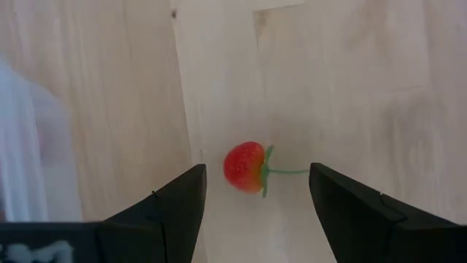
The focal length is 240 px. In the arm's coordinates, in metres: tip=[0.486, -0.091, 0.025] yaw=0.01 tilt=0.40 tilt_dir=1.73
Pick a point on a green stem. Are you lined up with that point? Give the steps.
Green stem: pixel (288, 172)
Spot straight below the gripper: (256, 168)
Gap right in the picture ≈ 0.019 m
Gap up in the picture ≈ -0.003 m
Picture right, in the arm's axes = (cos(yaw), sin(yaw)) = (cos(0.01), sin(0.01)) = (1.000, 0.010)
Picture up, in the arm's axes = (-sin(yaw), cos(yaw)) = (-0.010, 1.000)
Move = gap right × picture right + gap up × picture up = 0.019 × (1.000, 0.010) + (-0.003) × (-0.010, 1.000) = (0.019, -0.003) m
Target = tip + move = (0.486, -0.091) + (0.019, -0.003) = (0.505, -0.094) m
Length of the move = √(0.019² + (-0.003)²) = 0.019 m
Lined up (within 0.02 m)? 0.019 < 0.02, so yes
